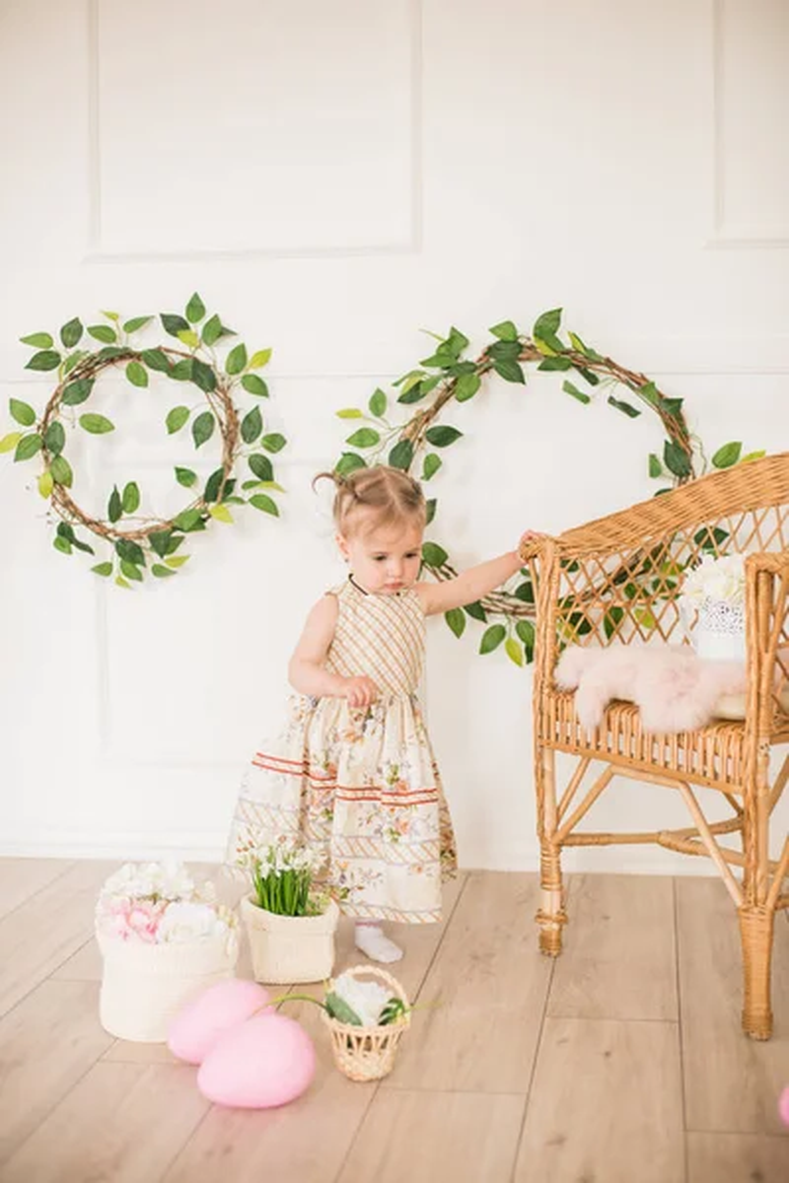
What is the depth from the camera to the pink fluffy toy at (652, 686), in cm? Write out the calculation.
Edges: (556, 685), (746, 681)
Actual size across the view ~ 29.8 cm
Apparent size = sqrt((746 - 556)**2 + (685 - 681)**2) = 190 px
Focal length ~ 1380 px
Distance from the camera = focal length * actual size / apparent size = 1380 * 29.8 / 190 = 216.4 cm
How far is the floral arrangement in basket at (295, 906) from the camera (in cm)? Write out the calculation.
Edges: (282, 845), (282, 985)
Actual size across the view ~ 23.0 cm
Apparent size = 985 - 845 = 140 px
Distance from the camera = focal length * actual size / apparent size = 1380 * 23.0 / 140 = 226.7 cm
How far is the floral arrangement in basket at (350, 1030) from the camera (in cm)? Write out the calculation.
Edges: (287, 992), (375, 1081)
Actual size across the view ~ 16.9 cm
Apparent size = sqrt((375 - 287)**2 + (1081 - 992)**2) = 125 px
Distance from the camera = focal length * actual size / apparent size = 1380 * 16.9 / 125 = 186.6 cm
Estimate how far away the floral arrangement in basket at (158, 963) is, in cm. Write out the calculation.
Edges: (164, 861), (164, 1042)
Actual size across the view ~ 26.8 cm
Apparent size = 1042 - 861 = 181 px
Distance from the camera = focal length * actual size / apparent size = 1380 * 26.8 / 181 = 204.3 cm
